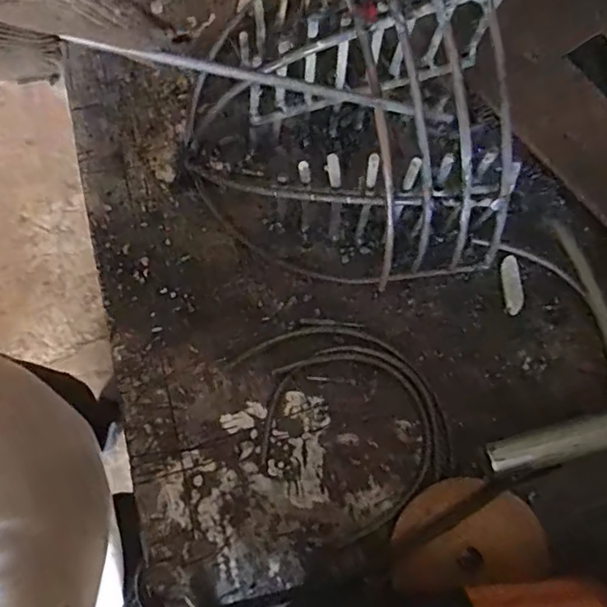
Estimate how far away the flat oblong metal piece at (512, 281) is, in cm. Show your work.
Opposite edges: (507, 255), (516, 315)
Actual size ~ 4.1 cm
Size in pixels = sqrt((516 - 507)**2 + (315 - 255)**2) = 61 px
Focal length ~ 560 px
Distance from the camera = focal length * actual size / size in pixels = 560 * 4.1 / 61 = 37.6 cm
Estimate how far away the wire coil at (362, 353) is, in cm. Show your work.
Opposite edges: (259, 343), (393, 519)
Actual size ~ 14.2 cm
Size in pixels = sqrt((393 - 259)**2 + (519 - 343)**2) = 221 px
Distance from the camera = focal length * actual size / size in pixels = 560 * 14.2 / 221 = 36.0 cm
